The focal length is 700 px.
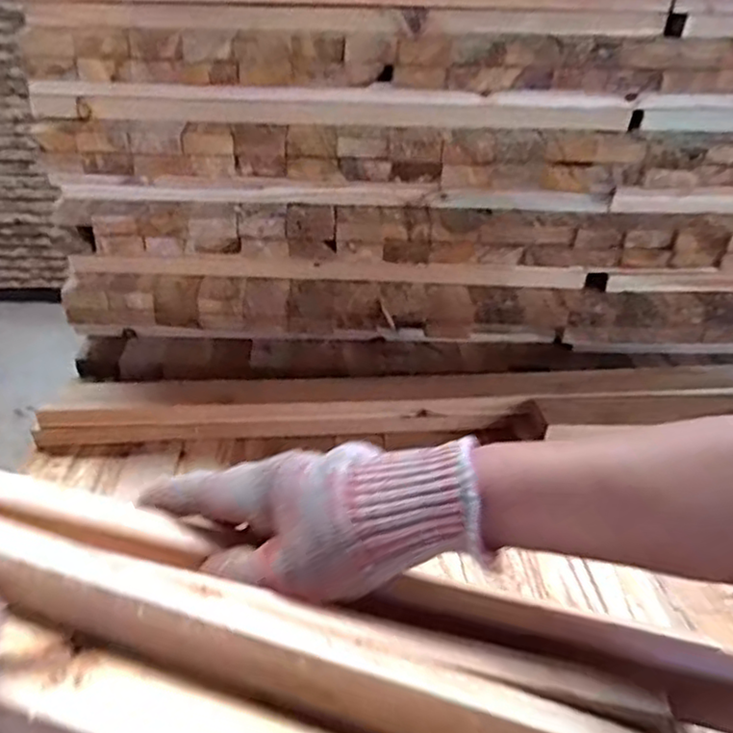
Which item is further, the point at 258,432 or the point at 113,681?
the point at 258,432

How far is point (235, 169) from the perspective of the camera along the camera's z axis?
0.591 meters

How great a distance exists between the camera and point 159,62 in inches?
21.43

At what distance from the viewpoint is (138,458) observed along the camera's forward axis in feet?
1.801

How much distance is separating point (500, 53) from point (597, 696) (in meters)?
0.469

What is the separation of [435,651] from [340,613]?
0.043 metres

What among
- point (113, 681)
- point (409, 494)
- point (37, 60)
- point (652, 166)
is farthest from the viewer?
point (652, 166)

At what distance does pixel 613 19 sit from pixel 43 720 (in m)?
0.609

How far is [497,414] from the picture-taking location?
23.51 inches

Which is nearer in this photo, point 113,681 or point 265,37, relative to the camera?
point 113,681

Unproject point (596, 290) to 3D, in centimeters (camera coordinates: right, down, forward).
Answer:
(21.4, -6.9, 69.5)

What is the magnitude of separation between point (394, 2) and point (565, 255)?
0.251 meters

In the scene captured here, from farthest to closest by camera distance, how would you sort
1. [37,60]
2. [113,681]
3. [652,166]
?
1. [652,166]
2. [37,60]
3. [113,681]

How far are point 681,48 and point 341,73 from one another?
0.830 ft

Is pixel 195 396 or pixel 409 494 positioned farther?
pixel 195 396

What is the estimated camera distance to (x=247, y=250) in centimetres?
62.3

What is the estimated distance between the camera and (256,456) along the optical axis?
1.926 ft

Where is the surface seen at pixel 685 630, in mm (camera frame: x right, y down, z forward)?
(193, 163, 438)

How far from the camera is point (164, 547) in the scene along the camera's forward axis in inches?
12.98

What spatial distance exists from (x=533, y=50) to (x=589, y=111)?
7.9cm

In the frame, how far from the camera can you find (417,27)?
1.917 ft

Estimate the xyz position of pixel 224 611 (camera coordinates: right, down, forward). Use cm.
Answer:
(-5.8, 10.0, 27.4)

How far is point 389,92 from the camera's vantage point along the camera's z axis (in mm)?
585
